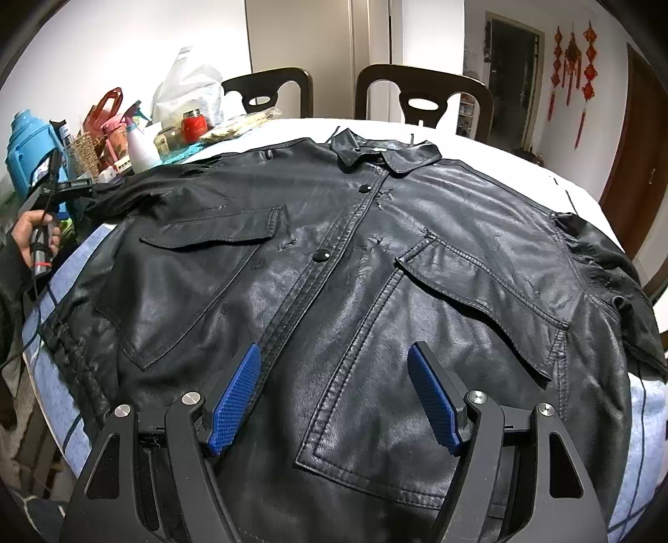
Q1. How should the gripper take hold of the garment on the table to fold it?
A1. Gently pinch an edge or hem

Q2. Find the real distance, not the image one, between the large black faux-leather jacket at 334,271 and the spot at pixel 476,287. (in inches)
A2. 4.5 inches

Q3. distance from camera to the spot at pixel 204,85? (in inches)
A3. 22.9 inches

Q4. What's the camera depth reading for the spot at pixel 415,420? (in inches)
A4. 4.8 inches

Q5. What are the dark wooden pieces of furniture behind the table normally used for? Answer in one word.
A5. Sitting

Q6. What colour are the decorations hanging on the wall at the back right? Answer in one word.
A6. Red

Q7. Distance of the large black faux-leather jacket at 334,271 from the lens? (in inches)
A7. 8.1 inches

